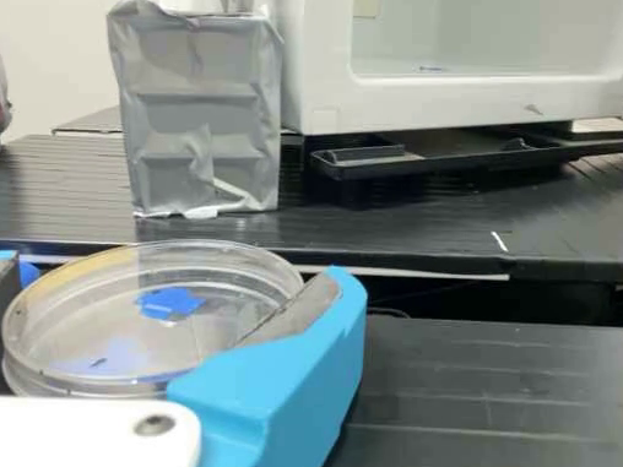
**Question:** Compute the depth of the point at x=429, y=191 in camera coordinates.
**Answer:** ~368 mm

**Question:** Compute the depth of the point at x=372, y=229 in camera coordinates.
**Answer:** ~303 mm

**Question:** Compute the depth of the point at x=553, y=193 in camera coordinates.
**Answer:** ~367 mm

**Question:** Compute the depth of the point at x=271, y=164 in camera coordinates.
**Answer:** ~323 mm

